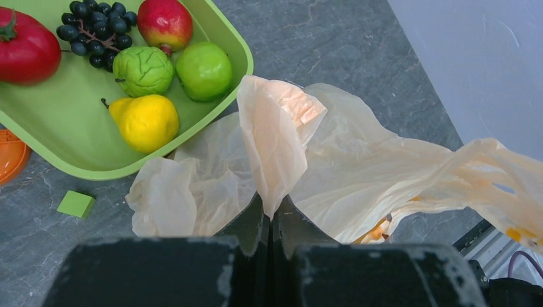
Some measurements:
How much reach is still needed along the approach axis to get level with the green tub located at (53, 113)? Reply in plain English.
The approach-axis offset between the TCP and the green tub is 17.5 cm.
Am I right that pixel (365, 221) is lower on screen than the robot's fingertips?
Yes.
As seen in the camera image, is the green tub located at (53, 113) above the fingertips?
Yes.
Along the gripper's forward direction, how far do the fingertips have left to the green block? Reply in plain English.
The axial distance from the jaws to the green block is 7.2 cm.
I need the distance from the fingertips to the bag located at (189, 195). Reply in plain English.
The Euclidean distance from the gripper fingertips to the bag located at (189, 195) is 12.4 cm.
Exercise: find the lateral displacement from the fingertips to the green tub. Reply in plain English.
The TCP must translate sideways to align with the green tub, by 27.1 cm left.
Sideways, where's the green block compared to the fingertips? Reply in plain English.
To be in line with the green block, the fingertips should slide 21.7 cm left.
